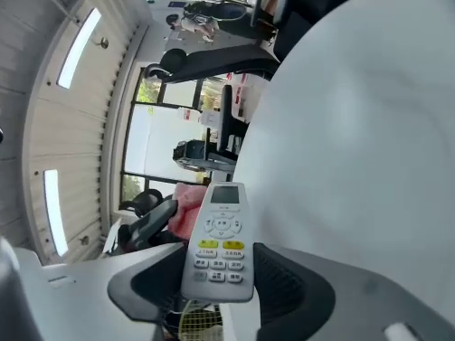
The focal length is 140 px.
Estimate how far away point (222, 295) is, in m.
0.072
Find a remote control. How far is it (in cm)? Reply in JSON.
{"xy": [219, 248], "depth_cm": 9.4}
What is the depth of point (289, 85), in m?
0.163
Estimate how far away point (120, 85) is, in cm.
232.7
